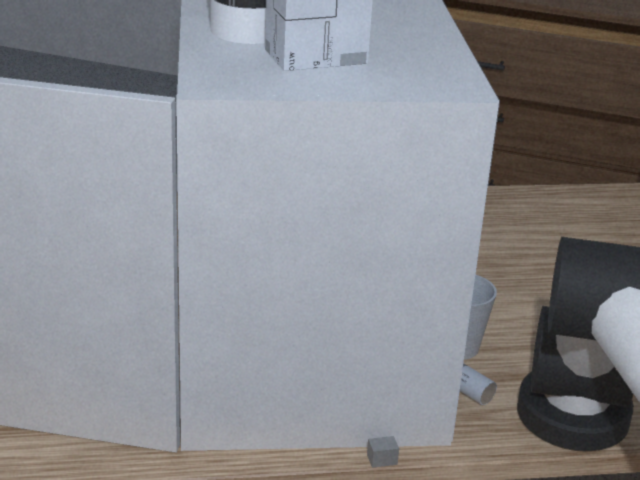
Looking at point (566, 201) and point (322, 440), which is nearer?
point (322, 440)

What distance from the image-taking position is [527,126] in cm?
256.6

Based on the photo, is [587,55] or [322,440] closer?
[322,440]

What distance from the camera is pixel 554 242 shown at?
1818mm

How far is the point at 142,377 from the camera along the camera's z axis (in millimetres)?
1289

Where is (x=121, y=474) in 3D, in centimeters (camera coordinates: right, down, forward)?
(-22.4, 26.5, 130.1)

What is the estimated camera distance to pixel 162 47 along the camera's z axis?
4.19 metres

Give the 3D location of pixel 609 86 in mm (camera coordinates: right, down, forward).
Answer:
(590, -313, 2343)

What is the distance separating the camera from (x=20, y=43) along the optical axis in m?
4.37

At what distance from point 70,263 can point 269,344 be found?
0.769ft

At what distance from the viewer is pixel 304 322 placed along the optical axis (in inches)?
49.89

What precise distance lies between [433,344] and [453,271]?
3.83 inches

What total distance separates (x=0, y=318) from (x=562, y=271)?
616 mm

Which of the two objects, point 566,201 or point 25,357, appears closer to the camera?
point 25,357

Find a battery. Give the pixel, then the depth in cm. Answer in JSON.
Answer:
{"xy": [477, 385], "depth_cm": 143.3}

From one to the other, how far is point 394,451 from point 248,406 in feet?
0.58

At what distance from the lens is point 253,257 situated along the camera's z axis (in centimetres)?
122.0

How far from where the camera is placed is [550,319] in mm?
1228
